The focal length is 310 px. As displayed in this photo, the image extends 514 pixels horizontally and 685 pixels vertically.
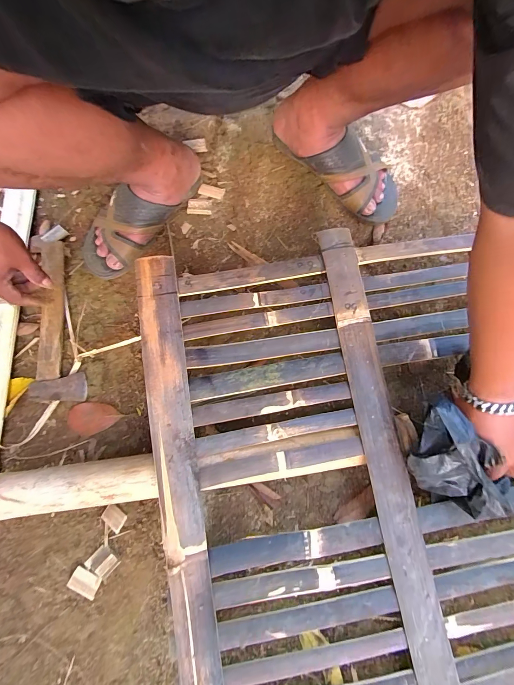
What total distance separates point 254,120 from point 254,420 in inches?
22.40

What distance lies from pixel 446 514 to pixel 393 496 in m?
0.083

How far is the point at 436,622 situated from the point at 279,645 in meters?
0.206

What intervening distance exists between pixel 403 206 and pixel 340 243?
0.204 metres

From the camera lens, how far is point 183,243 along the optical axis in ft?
1.879

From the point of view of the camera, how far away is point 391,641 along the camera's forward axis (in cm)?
38.5

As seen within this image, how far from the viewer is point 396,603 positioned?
0.393 m

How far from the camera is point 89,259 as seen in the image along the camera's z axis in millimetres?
539

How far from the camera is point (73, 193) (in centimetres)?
60.7

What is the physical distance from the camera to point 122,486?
0.414m

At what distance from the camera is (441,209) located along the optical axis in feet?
1.867

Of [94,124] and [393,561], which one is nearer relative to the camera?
[94,124]

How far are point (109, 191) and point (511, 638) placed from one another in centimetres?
94.9

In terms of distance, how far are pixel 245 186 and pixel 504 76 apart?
47.5 cm

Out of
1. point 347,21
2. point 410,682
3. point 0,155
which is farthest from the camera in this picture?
point 410,682

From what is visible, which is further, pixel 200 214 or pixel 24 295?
pixel 200 214

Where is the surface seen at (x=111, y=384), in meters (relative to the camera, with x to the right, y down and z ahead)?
(-0.239, 0.069, 0.514)

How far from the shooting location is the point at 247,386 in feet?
1.414

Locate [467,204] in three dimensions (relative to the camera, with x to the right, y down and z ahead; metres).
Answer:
(0.377, -0.246, 0.562)

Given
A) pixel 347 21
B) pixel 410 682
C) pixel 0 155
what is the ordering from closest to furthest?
pixel 347 21 → pixel 0 155 → pixel 410 682

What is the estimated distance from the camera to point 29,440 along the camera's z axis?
1.638 ft

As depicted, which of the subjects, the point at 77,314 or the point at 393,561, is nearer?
the point at 393,561

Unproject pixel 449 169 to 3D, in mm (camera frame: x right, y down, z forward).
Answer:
(359, -321, 584)
